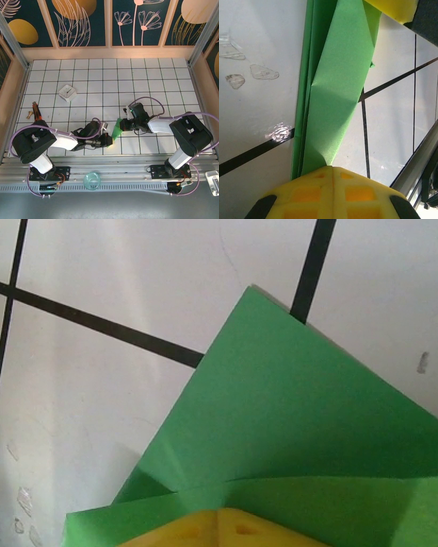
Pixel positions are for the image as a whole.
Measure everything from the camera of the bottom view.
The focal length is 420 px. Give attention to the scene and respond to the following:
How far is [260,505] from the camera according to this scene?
0.086m

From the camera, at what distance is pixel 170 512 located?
0.100 m

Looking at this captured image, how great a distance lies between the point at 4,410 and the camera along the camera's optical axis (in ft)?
0.462

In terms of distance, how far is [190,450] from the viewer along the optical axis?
98 millimetres

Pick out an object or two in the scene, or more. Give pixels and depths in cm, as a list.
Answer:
- paper (315, 405): 8.2 cm

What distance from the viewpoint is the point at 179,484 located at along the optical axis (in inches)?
3.94

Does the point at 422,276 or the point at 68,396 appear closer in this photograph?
the point at 422,276

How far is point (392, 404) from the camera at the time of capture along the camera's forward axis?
7.6 centimetres

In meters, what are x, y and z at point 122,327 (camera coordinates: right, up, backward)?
(-0.025, 0.015, -0.111)

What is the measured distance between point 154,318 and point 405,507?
69 millimetres

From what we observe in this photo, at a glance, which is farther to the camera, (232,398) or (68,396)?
(68,396)

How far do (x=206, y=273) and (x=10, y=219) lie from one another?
8.3cm

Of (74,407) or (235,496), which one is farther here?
(74,407)

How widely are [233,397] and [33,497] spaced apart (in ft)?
0.270

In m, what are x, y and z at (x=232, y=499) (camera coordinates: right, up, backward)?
(0.003, -0.025, -0.090)

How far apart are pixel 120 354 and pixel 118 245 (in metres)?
0.029

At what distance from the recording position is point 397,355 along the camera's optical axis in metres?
0.076

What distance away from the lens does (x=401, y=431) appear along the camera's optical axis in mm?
75
